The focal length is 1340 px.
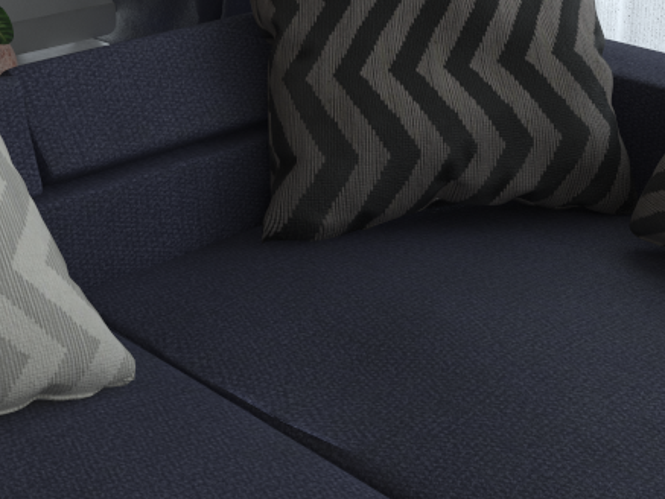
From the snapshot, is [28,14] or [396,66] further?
[28,14]

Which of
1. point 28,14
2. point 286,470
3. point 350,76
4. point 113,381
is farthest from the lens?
point 28,14

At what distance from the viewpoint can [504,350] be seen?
1.63m

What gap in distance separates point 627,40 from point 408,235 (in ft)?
3.52

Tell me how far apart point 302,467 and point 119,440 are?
0.20m

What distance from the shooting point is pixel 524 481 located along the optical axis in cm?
142

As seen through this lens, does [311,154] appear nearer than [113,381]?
No

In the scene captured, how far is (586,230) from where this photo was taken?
202 centimetres

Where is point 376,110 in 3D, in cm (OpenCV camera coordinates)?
(6, -20, 192)

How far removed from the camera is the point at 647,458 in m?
1.43

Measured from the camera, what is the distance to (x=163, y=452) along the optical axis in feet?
4.86

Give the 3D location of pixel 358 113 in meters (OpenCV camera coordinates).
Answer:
(0.04, -0.20, 1.92)

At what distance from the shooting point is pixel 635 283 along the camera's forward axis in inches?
71.6

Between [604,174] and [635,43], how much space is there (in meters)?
0.90

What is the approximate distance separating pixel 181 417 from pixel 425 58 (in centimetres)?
69

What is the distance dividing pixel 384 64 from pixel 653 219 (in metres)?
0.44

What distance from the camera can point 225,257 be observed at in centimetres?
195

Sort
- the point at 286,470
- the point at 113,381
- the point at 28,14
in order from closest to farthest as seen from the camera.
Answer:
the point at 286,470, the point at 113,381, the point at 28,14

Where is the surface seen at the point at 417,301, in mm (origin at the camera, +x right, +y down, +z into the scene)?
(111, 68, 1761)

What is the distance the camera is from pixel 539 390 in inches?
61.0

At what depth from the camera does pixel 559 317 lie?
1705 mm

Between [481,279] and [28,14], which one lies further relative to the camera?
[28,14]

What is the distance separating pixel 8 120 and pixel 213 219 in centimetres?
37
